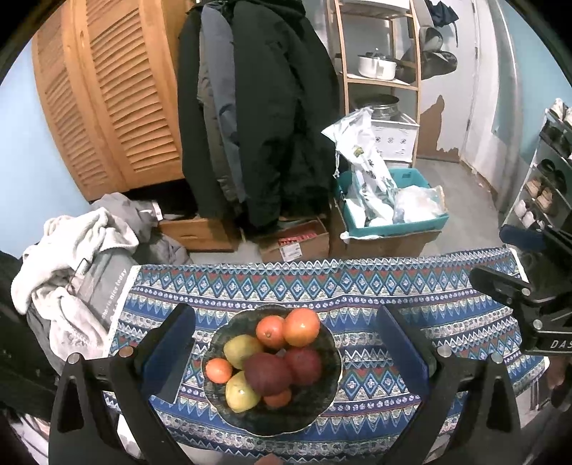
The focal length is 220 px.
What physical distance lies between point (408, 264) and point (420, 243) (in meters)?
0.27

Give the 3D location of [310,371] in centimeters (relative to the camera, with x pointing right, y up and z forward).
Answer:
(3.9, -19.9, 29.3)

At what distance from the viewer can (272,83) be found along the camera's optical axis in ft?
1.39

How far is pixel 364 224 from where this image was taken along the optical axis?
61.8 centimetres

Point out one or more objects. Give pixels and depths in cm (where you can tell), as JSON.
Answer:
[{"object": "shoe rack", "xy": [547, 179]}, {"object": "teal bin", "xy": [393, 211], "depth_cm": 61.7}, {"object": "dark bowl", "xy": [322, 401], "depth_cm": 29.8}, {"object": "patterned tablecloth", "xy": [375, 286], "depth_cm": 42.0}]

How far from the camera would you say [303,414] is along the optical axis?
0.28m

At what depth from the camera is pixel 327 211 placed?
2.755ft

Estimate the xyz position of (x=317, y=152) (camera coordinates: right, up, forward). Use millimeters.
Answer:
(93, 252, 584)

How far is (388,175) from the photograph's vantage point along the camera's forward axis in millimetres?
679

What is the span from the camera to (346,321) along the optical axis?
37.0cm

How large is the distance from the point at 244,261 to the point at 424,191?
77.2cm

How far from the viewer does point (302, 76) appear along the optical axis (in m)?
0.45

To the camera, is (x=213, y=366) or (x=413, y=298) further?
(x=413, y=298)

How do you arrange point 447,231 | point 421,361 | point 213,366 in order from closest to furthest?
point 421,361 → point 213,366 → point 447,231

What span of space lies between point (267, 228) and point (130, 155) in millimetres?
638

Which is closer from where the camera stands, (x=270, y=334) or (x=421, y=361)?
(x=421, y=361)

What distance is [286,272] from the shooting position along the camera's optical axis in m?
0.47

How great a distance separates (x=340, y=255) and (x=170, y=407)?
2.171ft
